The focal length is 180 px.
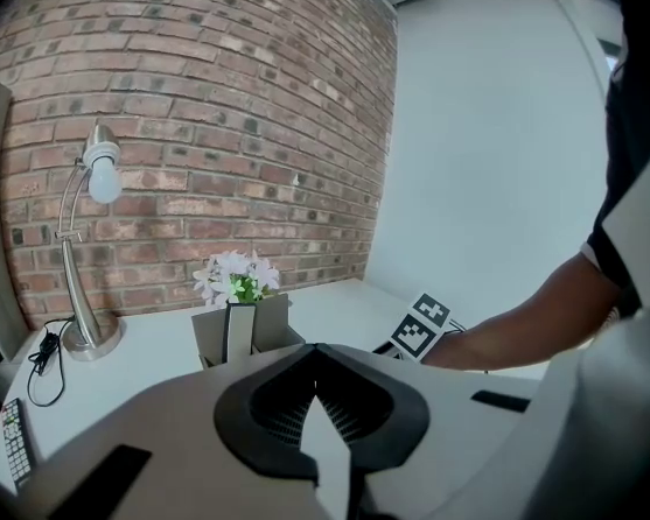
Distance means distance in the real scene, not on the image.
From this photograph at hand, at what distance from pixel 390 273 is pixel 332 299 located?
15.73 inches

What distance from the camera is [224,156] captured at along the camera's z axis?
0.371m

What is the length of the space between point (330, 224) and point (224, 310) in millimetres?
558

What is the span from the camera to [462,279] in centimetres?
64.7

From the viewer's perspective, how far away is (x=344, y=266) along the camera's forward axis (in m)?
0.852

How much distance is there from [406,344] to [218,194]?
1.705 ft

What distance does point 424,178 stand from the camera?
2.404 feet

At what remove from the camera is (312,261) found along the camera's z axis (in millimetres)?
696

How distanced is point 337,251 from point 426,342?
0.590 meters

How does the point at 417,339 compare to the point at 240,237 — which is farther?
the point at 240,237

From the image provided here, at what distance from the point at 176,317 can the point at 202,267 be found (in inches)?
6.10

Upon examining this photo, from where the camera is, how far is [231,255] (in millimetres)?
332

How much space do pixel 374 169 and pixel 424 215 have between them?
31.8 cm

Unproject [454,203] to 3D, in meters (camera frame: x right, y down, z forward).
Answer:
(0.557, -0.241, 0.653)

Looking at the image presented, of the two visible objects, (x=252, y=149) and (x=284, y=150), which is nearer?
(x=252, y=149)

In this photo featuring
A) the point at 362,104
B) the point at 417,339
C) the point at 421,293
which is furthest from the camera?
the point at 362,104

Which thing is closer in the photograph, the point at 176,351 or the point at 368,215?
the point at 176,351

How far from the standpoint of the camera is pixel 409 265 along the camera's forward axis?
2.711 feet

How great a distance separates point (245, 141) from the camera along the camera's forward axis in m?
0.392

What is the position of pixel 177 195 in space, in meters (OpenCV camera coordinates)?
(-0.347, -0.157, 0.327)

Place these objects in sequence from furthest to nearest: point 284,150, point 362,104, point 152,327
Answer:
point 362,104 > point 284,150 > point 152,327

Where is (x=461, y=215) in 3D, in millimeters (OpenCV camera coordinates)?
(577, -188, 638)

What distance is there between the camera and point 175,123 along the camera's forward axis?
262 millimetres
